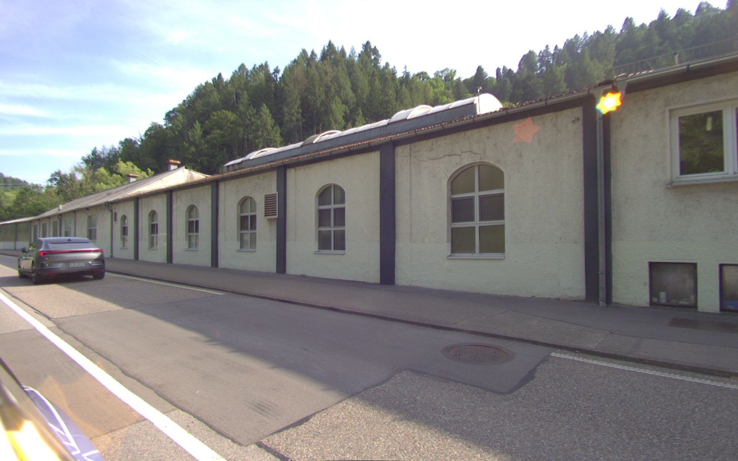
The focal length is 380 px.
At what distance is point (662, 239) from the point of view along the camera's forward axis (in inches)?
267

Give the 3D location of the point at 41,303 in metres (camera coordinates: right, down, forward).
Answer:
(-7.85, 1.75, 9.35)

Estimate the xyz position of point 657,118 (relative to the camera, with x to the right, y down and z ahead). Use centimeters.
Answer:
(528, -192, 688)

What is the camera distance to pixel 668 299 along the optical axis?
22.5ft

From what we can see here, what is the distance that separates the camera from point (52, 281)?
1104 cm

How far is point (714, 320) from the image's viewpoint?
6.09 metres

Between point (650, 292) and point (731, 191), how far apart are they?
1.99 m

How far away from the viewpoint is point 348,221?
11.8 meters

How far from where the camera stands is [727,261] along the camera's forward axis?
6218 mm

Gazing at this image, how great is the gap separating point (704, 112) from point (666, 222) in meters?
1.89

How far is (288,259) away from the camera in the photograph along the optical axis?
44.8ft

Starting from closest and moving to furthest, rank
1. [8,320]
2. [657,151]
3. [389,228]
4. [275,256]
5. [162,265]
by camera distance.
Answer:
[657,151]
[8,320]
[389,228]
[275,256]
[162,265]

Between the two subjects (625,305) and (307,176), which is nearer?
(625,305)

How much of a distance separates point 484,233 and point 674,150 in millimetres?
3757

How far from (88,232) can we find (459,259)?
108 feet

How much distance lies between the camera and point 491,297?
8.75 metres

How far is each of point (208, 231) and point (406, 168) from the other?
11.2 metres

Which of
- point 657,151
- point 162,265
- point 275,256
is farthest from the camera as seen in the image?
point 162,265

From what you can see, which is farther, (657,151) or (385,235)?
(385,235)

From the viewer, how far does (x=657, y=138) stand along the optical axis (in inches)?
269

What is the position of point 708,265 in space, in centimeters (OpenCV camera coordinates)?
(572, 58, 636)

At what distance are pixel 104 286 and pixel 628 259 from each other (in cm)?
1465

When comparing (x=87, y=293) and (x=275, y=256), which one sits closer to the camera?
(x=87, y=293)
